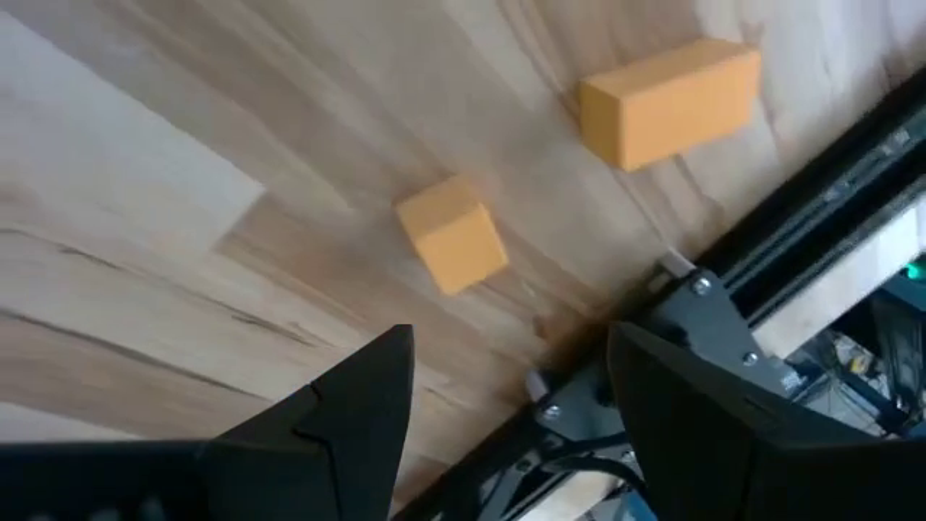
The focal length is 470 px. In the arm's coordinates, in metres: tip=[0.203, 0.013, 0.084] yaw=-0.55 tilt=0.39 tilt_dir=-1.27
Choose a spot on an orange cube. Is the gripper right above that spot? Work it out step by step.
Orange cube: pixel (452, 235)
Where the gripper would land: (426, 171)
Offset right in the picture: about 0.002 m
Offset up in the picture: about -0.013 m
Picture right, in the arm's axes = (cos(yaw), sin(yaw)) = (cos(-0.55), sin(-0.55)) = (0.853, -0.523)
Picture up, in the arm's axes = (-sin(yaw), cos(yaw)) = (0.523, 0.853)
Move = offset right * picture right + offset up * picture up = 0.002 * (0.853, -0.523) + (-0.013) * (0.523, 0.853) = (-0.005, -0.012) m
Goal = tip + move = (0.203, 0.013) + (-0.005, -0.012) = (0.198, 0.001) m
Length of the move = sqrt((-0.005)^2 + (-0.012)^2) = 0.013 m
Lined up (within 0.02 m)? 0.013 < 0.02, so yes
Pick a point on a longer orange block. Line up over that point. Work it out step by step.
Longer orange block: pixel (670, 102)
Where the gripper would land: (426, 171)
Offset right in the picture: about 0.087 m
Offset up in the picture: about 0.027 m
Picture right, in the arm's axes = (cos(yaw), sin(yaw)) = (cos(-0.55), sin(-0.55)) = (0.853, -0.523)
Picture up, in the arm's axes = (-sin(yaw), cos(yaw)) = (0.523, 0.853)
Move = offset right * picture right + offset up * picture up = 0.087 * (0.853, -0.523) + 0.027 * (0.523, 0.853) = (0.088, -0.022) m
Goal = tip + move = (0.203, 0.013) + (0.088, -0.022) = (0.291, -0.009) m
Length of the move = sqrt(0.088^2 + (-0.022)^2) = 0.091 m
Lined up already (within 0.02 m)? 0.091 >= 0.02, so no
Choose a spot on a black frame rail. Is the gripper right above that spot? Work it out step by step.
Black frame rail: pixel (805, 212)
Where the gripper would land: (426, 171)
Offset right in the picture: about 0.207 m
Offset up in the picture: about -0.047 m
Picture right, in the arm's axes = (cos(yaw), sin(yaw)) = (cos(-0.55), sin(-0.55)) = (0.853, -0.523)
Picture up, in the arm's axes = (-sin(yaw), cos(yaw)) = (0.523, 0.853)
Move = offset right * picture right + offset up * picture up = 0.207 * (0.853, -0.523) + (-0.047) * (0.523, 0.853) = (0.152, -0.148) m
Goal = tip + move = (0.203, 0.013) + (0.152, -0.148) = (0.355, -0.135) m
Length of the move = sqrt(0.152^2 + (-0.148)^2) = 0.212 m
Lined up (within 0.02 m)? 0.212 >= 0.02, so no
